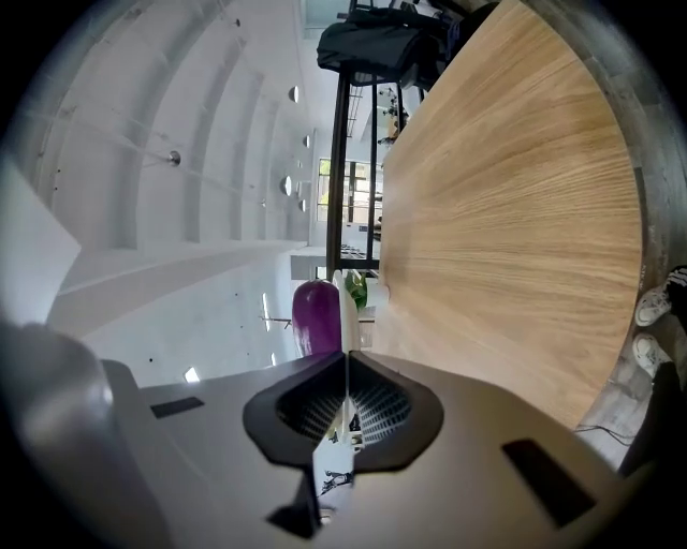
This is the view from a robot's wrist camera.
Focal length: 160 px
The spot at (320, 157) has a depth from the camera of 5.389 metres.
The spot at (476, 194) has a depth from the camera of 0.215 metres.
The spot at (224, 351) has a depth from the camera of 3.065 metres.
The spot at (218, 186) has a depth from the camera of 2.716 metres.
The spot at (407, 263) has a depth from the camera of 0.480 metres.
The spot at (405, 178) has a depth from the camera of 0.482 metres.
